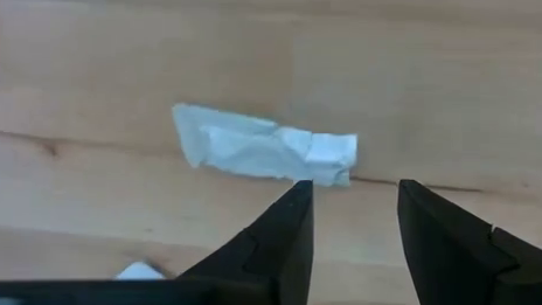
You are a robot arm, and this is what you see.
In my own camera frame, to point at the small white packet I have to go up.
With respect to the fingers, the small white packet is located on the left.
